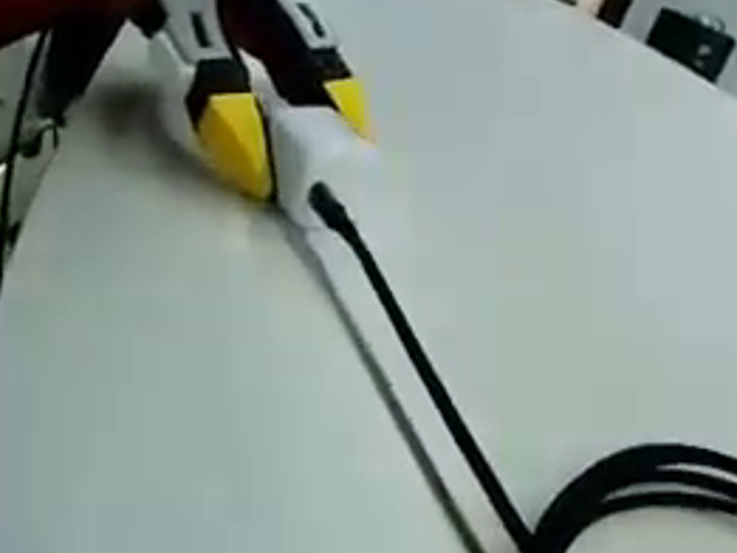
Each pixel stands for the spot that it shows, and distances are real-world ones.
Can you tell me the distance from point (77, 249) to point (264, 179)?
0.09 metres

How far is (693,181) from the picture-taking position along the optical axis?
45.2cm

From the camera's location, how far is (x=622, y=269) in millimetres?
283

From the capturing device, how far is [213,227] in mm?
241

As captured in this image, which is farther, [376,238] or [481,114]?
[481,114]

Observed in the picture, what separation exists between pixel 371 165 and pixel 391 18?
515mm

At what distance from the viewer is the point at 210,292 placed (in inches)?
8.13

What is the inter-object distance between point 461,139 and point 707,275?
0.18 m

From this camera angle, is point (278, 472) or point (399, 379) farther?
point (399, 379)

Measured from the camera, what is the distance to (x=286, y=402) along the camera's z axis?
0.17 m

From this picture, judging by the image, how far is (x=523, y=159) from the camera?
0.38m

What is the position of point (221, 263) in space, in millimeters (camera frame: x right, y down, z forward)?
(-56, -6, 221)

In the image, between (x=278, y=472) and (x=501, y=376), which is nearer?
(x=278, y=472)

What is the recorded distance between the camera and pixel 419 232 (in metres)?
0.27

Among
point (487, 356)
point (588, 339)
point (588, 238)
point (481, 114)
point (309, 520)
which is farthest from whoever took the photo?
point (481, 114)

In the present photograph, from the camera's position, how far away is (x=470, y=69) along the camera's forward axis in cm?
55.9

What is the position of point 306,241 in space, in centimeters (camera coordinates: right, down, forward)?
(-2.6, -1.5, 24.3)

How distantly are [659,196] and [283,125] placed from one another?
0.28 meters

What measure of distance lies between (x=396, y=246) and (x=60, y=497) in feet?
0.55

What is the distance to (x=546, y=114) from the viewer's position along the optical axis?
0.49m

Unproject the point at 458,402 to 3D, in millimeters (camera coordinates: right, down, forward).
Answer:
(28, 40, 183)

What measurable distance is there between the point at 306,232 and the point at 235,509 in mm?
133

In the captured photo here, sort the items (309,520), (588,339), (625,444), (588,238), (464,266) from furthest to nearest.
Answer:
(588,238)
(464,266)
(588,339)
(625,444)
(309,520)
